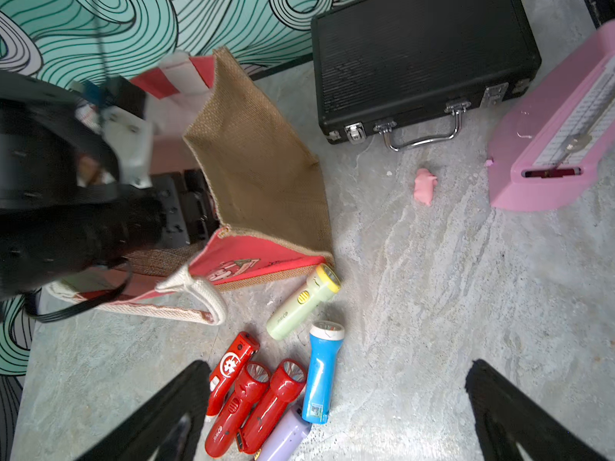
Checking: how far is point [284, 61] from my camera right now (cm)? It's 56.0cm away.
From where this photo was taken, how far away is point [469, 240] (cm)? Point [469, 240] sits about 33.9cm away.
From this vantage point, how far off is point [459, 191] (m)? I'd estimate 0.356m.
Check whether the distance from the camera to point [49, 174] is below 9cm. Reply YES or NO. NO
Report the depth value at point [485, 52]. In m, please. I'd estimate 0.324m.
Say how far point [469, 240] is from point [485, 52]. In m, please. About 0.236m.
